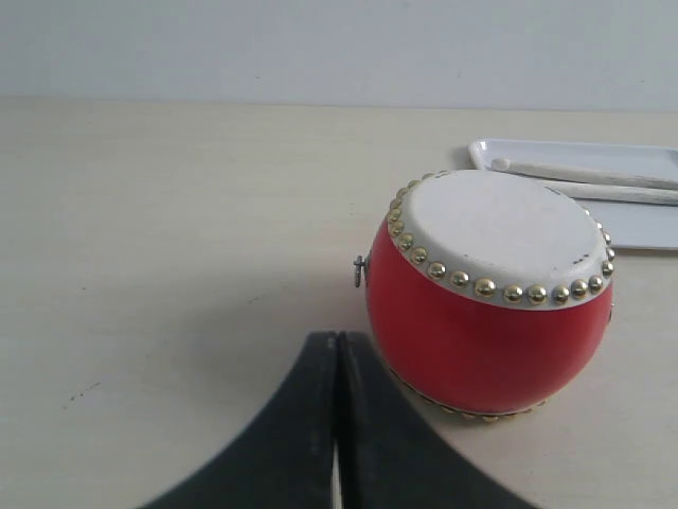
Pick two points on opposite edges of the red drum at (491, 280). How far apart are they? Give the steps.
True size ≈ 13.9 cm
Edges: (436, 402), (536, 182)
Apparent size = √((536 - 436)² + (402 - 182)²) = 242 px
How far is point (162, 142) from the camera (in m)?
0.579
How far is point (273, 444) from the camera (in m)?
0.072
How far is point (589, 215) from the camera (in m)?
0.284
